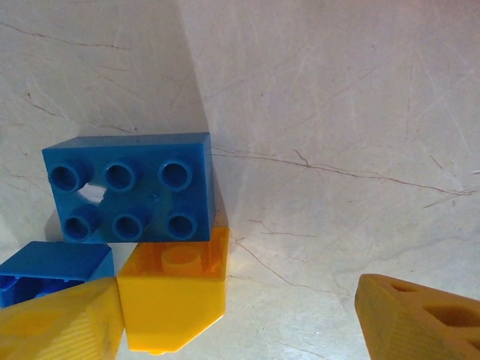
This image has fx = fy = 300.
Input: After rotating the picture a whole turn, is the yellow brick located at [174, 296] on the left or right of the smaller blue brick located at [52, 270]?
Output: Right.
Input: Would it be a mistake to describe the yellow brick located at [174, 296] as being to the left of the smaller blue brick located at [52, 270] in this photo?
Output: Yes.
